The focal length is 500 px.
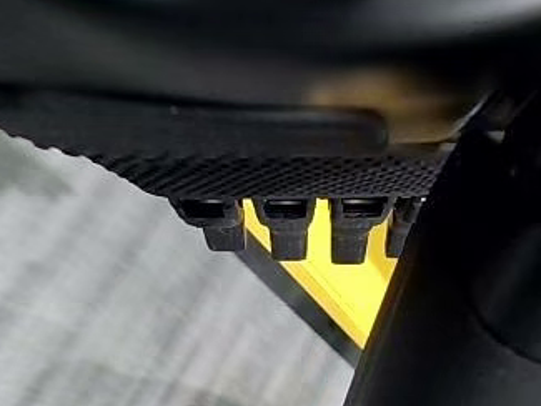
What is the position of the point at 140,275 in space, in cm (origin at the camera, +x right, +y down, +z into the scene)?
(-19.1, 11.0, 78.1)

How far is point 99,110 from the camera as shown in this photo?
0.07 m

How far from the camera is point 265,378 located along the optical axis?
3.070 ft

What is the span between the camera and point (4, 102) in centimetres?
7.0

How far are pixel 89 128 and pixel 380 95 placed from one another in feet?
0.12

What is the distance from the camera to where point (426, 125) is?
65mm

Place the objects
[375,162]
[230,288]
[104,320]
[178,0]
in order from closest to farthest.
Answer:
[178,0] → [375,162] → [104,320] → [230,288]

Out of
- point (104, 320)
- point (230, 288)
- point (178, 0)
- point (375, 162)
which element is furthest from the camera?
point (230, 288)

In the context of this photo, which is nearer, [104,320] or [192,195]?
[192,195]

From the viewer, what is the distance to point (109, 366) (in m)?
0.74

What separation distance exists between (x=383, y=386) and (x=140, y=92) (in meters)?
0.05

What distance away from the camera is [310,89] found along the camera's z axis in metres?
0.06

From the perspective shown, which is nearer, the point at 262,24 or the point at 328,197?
the point at 262,24

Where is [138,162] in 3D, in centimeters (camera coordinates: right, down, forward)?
(-2.1, -0.6, 8.7)

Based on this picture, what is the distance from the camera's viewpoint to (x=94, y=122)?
7.1cm

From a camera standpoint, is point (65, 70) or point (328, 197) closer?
point (65, 70)

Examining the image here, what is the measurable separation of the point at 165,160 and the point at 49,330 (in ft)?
2.26

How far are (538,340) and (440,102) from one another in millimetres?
30

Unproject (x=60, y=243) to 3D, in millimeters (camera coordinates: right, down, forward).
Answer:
(-273, 57, 713)

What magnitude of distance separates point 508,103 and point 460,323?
0.03 metres

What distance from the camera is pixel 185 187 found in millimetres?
101

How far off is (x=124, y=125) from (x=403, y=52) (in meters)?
0.04

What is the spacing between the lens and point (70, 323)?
71.5 cm
